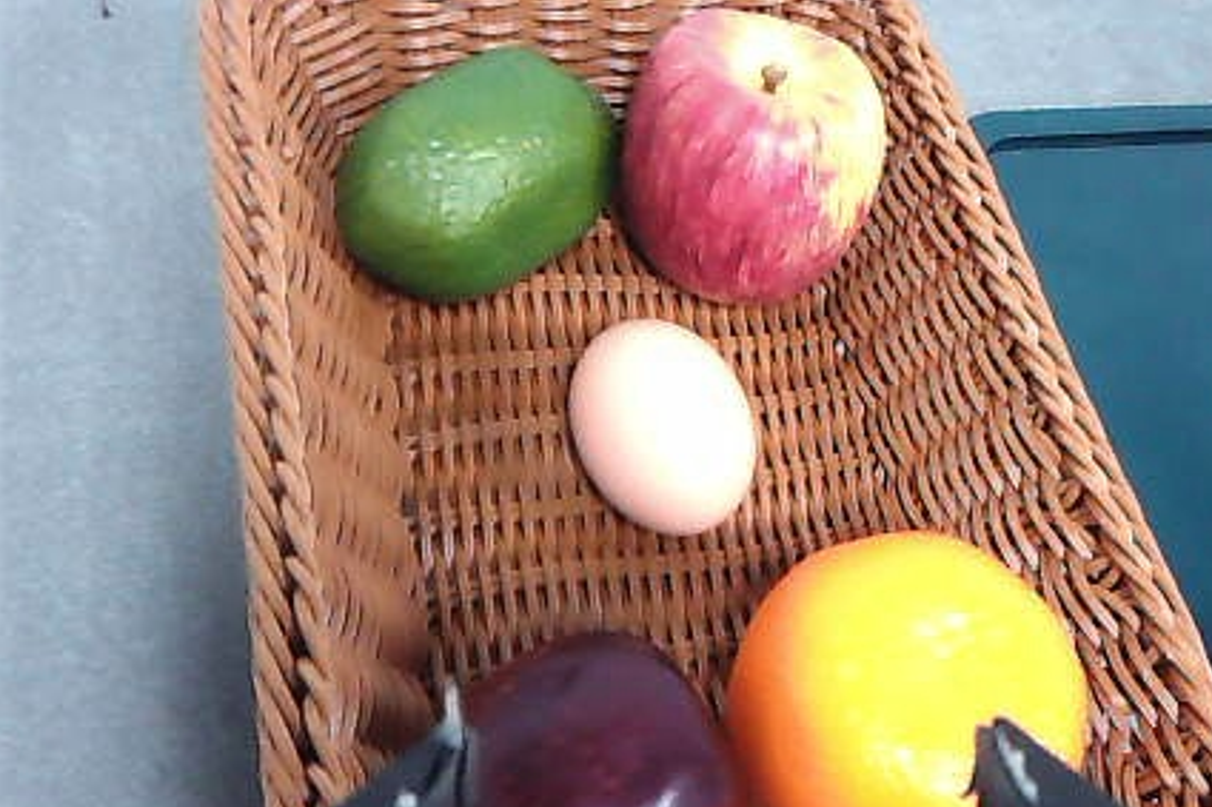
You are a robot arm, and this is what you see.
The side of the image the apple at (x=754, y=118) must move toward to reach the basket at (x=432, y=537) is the left.
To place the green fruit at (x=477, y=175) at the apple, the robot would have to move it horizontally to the right in the image.
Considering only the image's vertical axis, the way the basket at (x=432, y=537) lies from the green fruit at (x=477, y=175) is down.
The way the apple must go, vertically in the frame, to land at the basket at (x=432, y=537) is down.
